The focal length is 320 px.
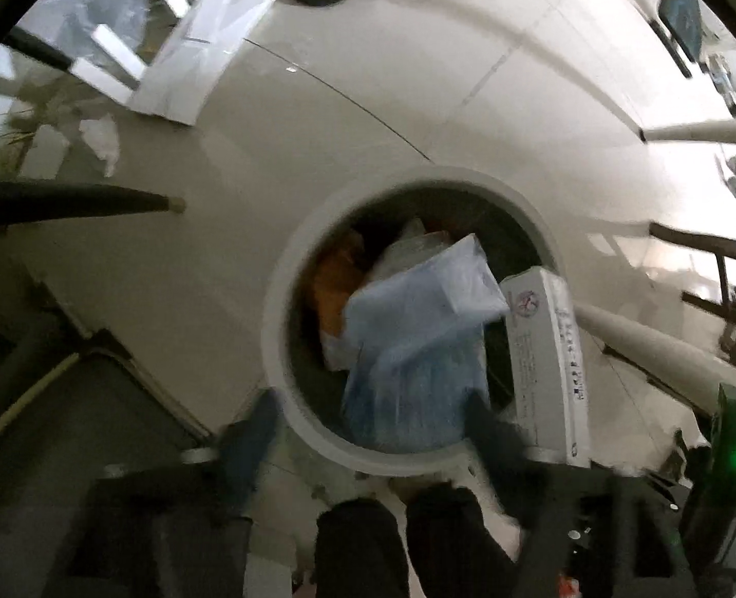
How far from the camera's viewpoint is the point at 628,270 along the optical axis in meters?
0.544

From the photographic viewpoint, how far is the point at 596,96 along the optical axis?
0.438 metres

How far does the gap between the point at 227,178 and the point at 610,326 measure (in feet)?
2.085

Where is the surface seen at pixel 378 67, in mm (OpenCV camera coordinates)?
(15, -359, 397)

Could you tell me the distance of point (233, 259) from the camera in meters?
0.433

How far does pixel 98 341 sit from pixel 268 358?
41.1cm

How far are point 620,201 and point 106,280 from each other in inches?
39.50

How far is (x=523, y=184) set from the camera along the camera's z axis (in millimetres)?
473

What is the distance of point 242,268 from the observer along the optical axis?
0.438m

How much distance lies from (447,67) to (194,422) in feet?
2.357

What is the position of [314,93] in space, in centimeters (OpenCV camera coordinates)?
(-8.0, -30.7, 40.0)

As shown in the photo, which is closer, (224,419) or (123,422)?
(123,422)

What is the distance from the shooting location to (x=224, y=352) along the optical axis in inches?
18.04

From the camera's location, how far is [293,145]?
1.363ft

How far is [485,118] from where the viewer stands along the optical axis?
0.437 metres

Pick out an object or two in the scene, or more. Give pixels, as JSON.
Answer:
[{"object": "light blue plastic bag", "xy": [418, 340]}, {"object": "round white trash bin", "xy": [284, 289]}]
